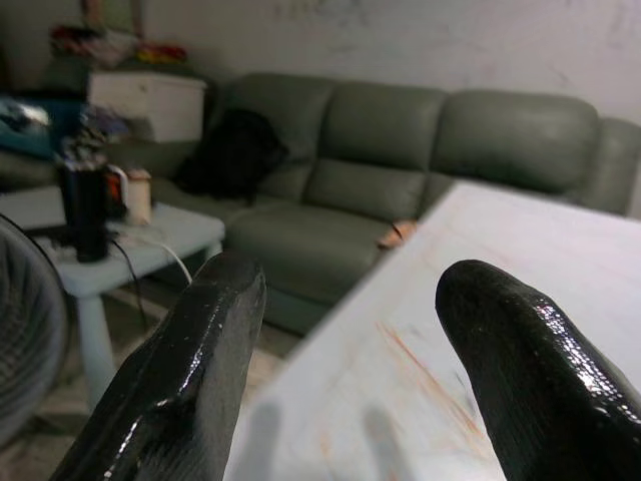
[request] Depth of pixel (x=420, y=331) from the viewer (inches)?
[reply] 13.3
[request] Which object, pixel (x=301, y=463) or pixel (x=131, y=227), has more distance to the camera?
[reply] pixel (x=131, y=227)
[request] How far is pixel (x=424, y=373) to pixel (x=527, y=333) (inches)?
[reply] 9.4
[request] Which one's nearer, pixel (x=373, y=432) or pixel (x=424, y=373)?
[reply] pixel (x=373, y=432)
